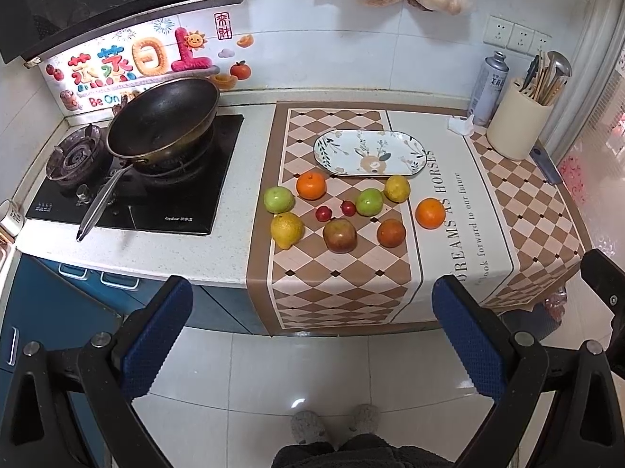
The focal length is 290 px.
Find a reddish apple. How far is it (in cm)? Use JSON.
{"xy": [340, 235], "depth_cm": 51.2}
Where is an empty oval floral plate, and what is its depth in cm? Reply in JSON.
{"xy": [368, 153], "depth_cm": 70.5}
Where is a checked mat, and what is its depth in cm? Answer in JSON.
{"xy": [337, 287], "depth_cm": 51.4}
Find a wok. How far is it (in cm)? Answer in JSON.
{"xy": [163, 119], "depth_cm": 70.6}
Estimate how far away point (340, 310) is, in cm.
59.3
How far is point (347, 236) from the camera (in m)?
0.514
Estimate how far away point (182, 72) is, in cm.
77.0
